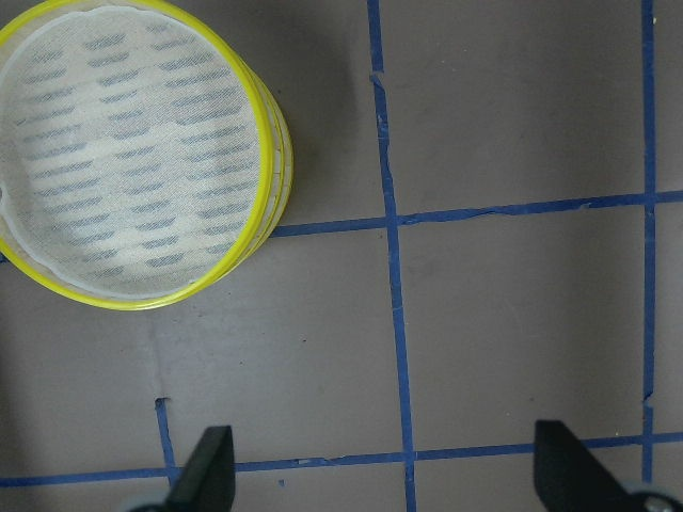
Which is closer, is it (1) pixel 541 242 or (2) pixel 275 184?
(2) pixel 275 184

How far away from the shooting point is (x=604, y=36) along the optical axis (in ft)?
1.413

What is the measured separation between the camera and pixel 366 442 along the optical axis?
49.9 cm

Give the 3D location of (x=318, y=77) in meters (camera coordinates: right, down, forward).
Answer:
(-0.023, -0.160, 0.444)

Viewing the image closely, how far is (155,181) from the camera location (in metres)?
0.376

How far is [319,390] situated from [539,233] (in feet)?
0.850

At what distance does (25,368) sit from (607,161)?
0.596 metres

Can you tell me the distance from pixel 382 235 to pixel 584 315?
206mm

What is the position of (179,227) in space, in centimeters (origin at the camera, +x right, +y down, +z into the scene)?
(-12.5, -2.2, 38.0)

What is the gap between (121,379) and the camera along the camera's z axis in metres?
0.497

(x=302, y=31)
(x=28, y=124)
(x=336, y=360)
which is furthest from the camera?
(x=336, y=360)

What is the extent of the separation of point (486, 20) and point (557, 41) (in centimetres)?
6.5

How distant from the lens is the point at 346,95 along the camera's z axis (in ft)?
1.462

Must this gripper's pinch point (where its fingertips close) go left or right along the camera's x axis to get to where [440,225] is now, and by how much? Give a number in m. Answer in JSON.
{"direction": "right", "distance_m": 0.078}

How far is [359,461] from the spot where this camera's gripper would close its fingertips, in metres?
0.374

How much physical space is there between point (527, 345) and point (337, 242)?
20.8 cm

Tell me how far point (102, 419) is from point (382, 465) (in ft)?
0.946

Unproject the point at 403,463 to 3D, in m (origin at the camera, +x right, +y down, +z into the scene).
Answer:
(0.061, 0.210, 0.501)

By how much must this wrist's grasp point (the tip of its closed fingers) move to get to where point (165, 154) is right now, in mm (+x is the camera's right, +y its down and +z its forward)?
(-145, -134, 213)

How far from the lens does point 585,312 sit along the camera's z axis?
0.470 m

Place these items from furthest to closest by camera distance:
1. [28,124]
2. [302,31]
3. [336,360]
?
[336,360] > [302,31] > [28,124]

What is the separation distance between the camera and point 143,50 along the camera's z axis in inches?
14.18

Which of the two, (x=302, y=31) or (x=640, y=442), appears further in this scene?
(x=640, y=442)

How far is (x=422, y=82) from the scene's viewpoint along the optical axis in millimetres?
442

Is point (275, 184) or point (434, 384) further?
point (434, 384)

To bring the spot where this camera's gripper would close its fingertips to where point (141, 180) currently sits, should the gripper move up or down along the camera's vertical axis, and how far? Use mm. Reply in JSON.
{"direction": "up", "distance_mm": 115}

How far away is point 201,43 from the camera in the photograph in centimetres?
35.9
